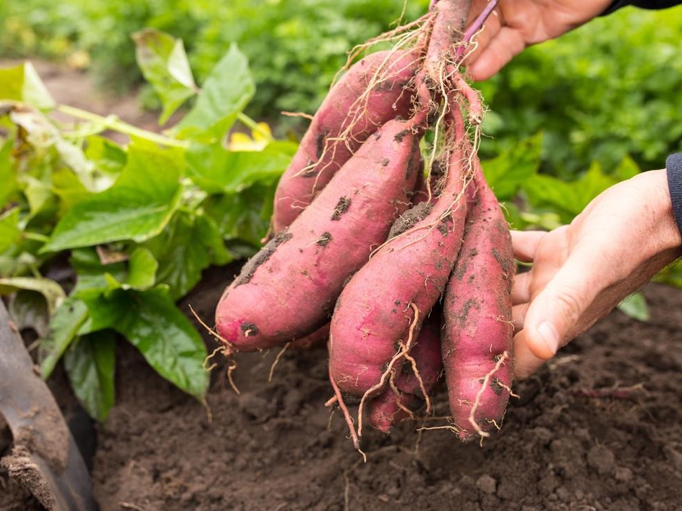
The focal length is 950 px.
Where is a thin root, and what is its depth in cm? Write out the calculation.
Location: (390, 364)
Edges: (358, 433), (418, 310)
Apparent span = √((418 − 358)² + (433 − 310)²) = 137 px
Physical span ≈ 8.5 cm
Depth = focal length × physical span ÷ apparent span = 950 × 8.5 ÷ 137 = 58.9 cm
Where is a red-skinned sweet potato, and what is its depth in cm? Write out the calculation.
Location: (397, 285)
Edges: (341, 391), (460, 116)
Apparent span = √((460 − 341)² + (391 − 116)²) = 300 px
Physical span ≈ 18.7 cm
Depth = focal length × physical span ÷ apparent span = 950 × 18.7 ÷ 300 = 59.2 cm
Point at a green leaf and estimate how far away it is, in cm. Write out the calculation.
Location: (124, 205)
Edges: (45, 249), (178, 171)
Apparent span = √((178 − 45)² + (249 − 171)²) = 154 px
Physical span ≈ 12.9 cm
Depth = focal length × physical span ÷ apparent span = 950 × 12.9 ÷ 154 = 79.6 cm
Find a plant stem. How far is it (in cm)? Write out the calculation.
Location: (121, 127)
Edges: (55, 106), (256, 125)
Apparent span = √((256 − 55)² + (125 − 106)²) = 202 px
Physical span ≈ 20.1 cm
Depth = focal length × physical span ÷ apparent span = 950 × 20.1 ÷ 202 = 94.5 cm
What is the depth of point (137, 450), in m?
0.759
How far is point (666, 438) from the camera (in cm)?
72.3
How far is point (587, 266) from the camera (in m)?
0.572
